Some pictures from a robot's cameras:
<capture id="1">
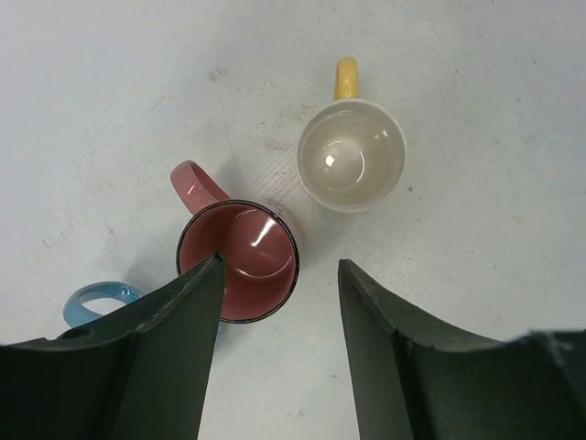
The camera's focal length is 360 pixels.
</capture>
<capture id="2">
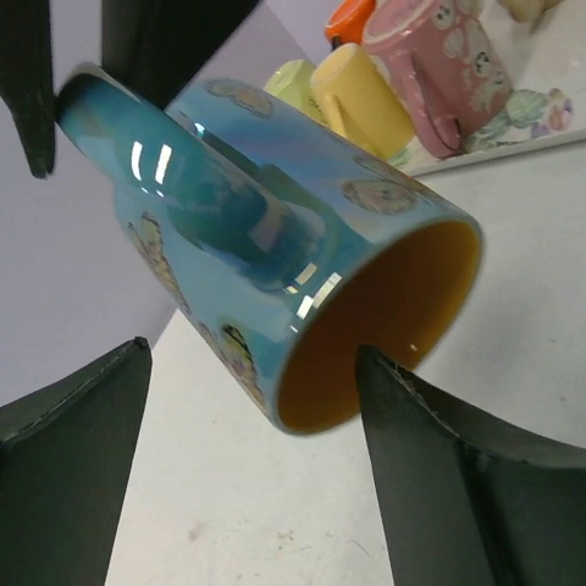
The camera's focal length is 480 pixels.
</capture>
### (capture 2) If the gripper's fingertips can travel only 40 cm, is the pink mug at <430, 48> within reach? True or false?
True.

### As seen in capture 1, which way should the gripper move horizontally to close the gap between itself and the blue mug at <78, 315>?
left

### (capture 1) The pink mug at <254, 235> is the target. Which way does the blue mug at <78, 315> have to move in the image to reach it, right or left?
right

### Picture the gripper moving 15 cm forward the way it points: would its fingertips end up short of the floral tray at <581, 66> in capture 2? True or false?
True.

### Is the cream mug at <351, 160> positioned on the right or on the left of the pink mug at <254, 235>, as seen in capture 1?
right

